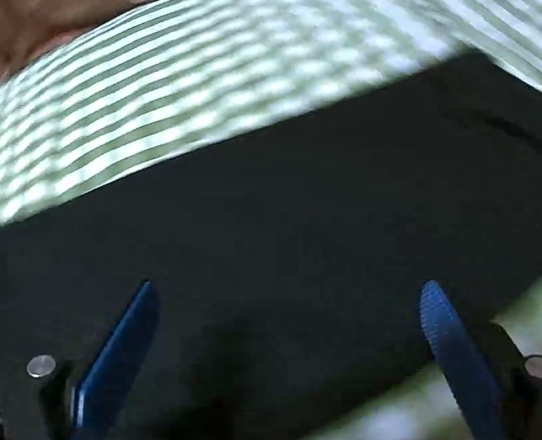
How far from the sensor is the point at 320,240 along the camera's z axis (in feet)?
0.646

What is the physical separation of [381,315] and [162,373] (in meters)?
0.099

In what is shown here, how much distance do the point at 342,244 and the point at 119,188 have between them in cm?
14.4

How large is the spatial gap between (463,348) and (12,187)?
336 mm

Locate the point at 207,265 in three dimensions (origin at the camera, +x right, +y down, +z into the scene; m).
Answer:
(-0.031, 0.023, 0.204)

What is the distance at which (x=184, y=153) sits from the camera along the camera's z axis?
0.833 feet

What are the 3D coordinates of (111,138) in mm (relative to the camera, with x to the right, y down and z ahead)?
(-122, -60, 292)

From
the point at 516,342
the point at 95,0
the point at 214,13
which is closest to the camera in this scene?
the point at 516,342

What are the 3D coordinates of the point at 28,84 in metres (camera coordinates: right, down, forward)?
(-0.279, -0.147, 0.393)

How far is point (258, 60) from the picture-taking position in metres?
0.303

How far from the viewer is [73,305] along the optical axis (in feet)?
0.676

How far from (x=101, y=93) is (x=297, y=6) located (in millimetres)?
194

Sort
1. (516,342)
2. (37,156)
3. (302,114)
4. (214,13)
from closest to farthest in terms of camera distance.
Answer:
(516,342)
(302,114)
(37,156)
(214,13)

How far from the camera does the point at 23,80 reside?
0.401 m

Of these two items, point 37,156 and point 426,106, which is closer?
point 426,106

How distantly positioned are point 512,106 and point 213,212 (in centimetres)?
18.3

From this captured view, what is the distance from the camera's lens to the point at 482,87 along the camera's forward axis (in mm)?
220

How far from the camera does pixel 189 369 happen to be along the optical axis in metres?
0.171

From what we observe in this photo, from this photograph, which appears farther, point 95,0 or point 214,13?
point 95,0

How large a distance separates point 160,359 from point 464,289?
0.449 ft

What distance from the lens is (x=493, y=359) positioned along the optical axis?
2.97 inches

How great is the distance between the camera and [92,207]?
0.801 ft

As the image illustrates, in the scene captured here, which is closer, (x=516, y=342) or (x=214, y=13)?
(x=516, y=342)
